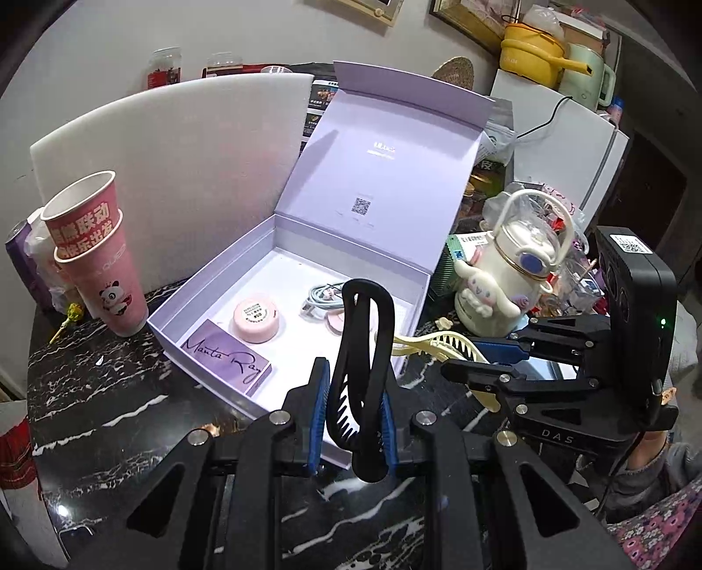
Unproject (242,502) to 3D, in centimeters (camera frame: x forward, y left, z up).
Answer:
(4.4, 2.4, -4.7)

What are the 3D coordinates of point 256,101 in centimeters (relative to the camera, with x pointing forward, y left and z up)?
(22.8, 10.4, 21.8)

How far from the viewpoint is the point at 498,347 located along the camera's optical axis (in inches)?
6.80

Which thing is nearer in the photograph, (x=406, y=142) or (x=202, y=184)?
(x=202, y=184)

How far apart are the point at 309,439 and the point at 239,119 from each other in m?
0.31

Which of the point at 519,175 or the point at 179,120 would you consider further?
the point at 519,175

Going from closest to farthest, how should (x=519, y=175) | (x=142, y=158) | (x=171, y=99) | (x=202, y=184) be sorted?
(x=171, y=99) → (x=142, y=158) → (x=202, y=184) → (x=519, y=175)

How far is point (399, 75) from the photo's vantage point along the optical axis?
0.26m

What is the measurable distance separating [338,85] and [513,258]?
34.6 centimetres

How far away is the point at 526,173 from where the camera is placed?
683 mm

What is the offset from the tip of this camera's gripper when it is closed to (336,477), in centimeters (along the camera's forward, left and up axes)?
(6.6, 1.1, -12.2)

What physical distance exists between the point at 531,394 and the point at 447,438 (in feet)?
0.31

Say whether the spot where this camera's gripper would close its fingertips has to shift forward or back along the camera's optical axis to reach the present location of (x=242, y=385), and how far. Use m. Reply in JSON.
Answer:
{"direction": "forward", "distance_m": 0.091}

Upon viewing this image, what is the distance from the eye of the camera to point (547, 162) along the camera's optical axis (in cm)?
61.0

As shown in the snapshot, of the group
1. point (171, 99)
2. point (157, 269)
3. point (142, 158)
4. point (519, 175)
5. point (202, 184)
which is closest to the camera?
point (171, 99)

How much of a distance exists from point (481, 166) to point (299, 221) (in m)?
0.40

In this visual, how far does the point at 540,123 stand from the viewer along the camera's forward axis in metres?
0.56

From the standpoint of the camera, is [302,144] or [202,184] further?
[302,144]

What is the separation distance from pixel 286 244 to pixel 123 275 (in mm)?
228

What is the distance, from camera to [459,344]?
191mm

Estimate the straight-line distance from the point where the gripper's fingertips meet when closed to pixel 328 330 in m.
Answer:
0.17

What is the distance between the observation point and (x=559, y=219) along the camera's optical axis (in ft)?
1.75

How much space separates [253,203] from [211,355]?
20.1 cm

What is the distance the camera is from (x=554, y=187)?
0.62 m

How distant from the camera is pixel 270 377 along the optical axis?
0.25 metres

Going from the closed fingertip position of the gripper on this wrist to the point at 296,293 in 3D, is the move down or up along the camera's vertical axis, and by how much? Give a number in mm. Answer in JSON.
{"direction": "up", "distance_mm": 38}

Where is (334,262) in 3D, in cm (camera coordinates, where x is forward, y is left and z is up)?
(35.9, 2.1, 4.6)
